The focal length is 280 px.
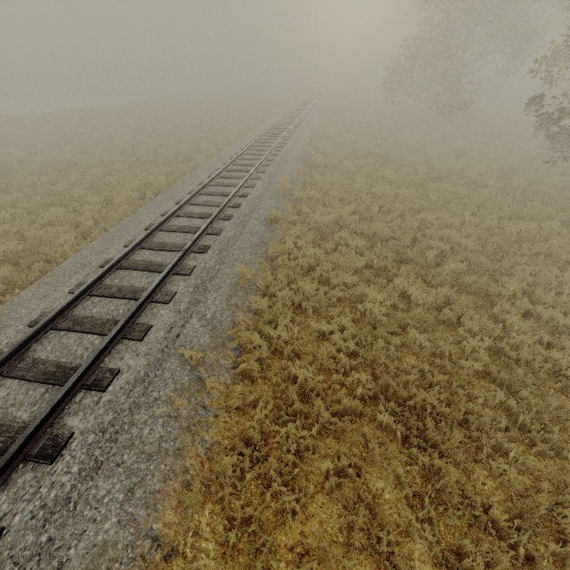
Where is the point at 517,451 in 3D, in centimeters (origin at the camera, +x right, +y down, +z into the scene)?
(358, 257, 440)

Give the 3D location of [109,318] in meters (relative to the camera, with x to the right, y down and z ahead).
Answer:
(-3.65, 0.69, 5.91)

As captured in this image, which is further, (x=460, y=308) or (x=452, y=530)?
(x=460, y=308)

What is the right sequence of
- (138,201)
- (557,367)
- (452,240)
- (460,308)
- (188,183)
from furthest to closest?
(188,183), (138,201), (452,240), (460,308), (557,367)

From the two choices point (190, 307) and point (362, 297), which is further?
point (362, 297)

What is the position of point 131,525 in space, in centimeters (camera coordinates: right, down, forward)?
(-185, 289, 342)

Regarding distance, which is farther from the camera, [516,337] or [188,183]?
[188,183]

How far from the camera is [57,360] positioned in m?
5.14

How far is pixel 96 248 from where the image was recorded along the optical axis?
28.2ft

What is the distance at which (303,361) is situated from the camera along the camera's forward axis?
235 inches

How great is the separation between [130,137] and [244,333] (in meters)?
22.8

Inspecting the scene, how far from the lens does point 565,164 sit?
51.0 ft

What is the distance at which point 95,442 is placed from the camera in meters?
4.07

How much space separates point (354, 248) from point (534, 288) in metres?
4.85

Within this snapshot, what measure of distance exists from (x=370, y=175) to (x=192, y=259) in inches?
421

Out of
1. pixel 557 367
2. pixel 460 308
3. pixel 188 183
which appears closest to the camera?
pixel 557 367

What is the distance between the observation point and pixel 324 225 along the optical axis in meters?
9.89

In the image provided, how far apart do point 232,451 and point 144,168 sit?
1621cm

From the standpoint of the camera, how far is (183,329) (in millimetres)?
5914

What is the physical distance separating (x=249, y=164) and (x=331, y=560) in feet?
50.0

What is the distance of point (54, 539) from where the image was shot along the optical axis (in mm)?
3307

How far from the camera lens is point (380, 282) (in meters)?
7.66
